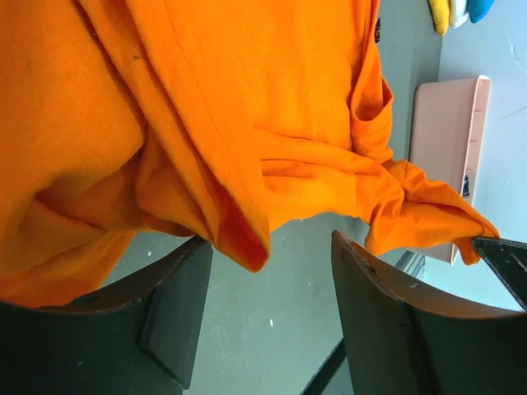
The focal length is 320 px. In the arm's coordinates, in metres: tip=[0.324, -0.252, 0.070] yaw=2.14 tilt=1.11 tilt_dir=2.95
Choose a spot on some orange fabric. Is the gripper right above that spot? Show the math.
Orange fabric: at (212, 119)
Spot straight below the gripper: (190, 222)
Error right in the picture ~ -0.029 m (measured parallel to the ground, though from here the point appears right of the landing spot)
Error up in the picture ~ 0.053 m
Picture right, in the arm's axes = (cos(yaw), sin(yaw)) = (cos(2.14), sin(2.14)) = (-0.539, 0.842)
Picture up, in the arm's axes = (-sin(yaw), cos(yaw)) = (-0.842, -0.539)
Move = error right * picture right + error up * picture up = -0.029 * (-0.539, 0.842) + 0.053 * (-0.842, -0.539) = (-0.029, -0.053) m
Goal = tip + move = (0.324, -0.252) + (-0.029, -0.053) = (0.295, -0.305) m
Length of the move = sqrt((-0.029)**2 + (-0.053)**2) = 0.060 m
Lined up (within 0.02 m)? 0.060 >= 0.02, so no
